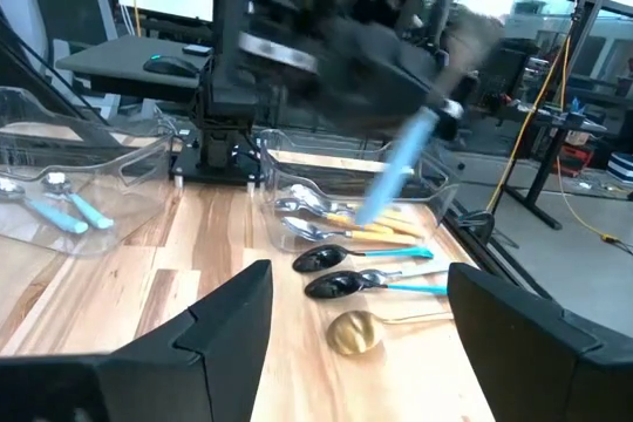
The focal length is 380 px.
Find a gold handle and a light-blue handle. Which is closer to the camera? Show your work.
Gold handle: pixel (401, 239), depth ≈ 54.1 cm
Light-blue handle: pixel (101, 223), depth ≈ 41.5 cm
Depths: 41.5 < 54.1
Answer: light-blue handle
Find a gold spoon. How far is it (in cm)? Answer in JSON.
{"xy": [354, 329], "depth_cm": 37.4}
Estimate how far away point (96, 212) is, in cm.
41.2
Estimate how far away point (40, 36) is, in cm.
187.8
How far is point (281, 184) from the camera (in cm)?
50.9
